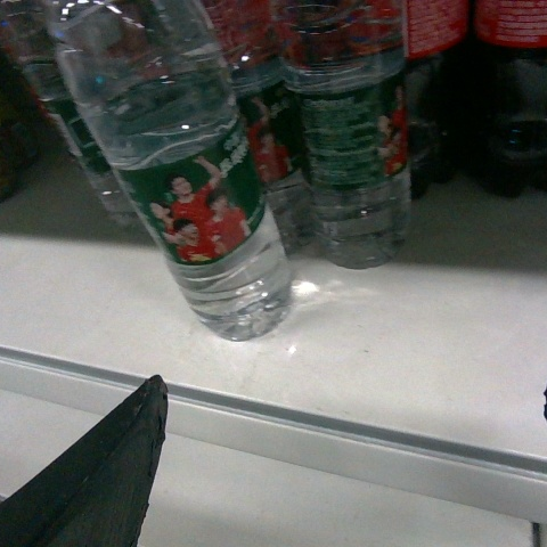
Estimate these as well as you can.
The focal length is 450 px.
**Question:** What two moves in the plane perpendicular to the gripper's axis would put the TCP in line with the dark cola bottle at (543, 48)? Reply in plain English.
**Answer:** In the tool frame, pointing the fingers straight at the dark cola bottle at (543, 48) calls for a shift of 11.1 cm right and 5.9 cm up.

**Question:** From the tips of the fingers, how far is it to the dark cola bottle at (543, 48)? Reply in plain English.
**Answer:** The dark cola bottle at (543, 48) lies roughly 23.1 cm from the fingertips.

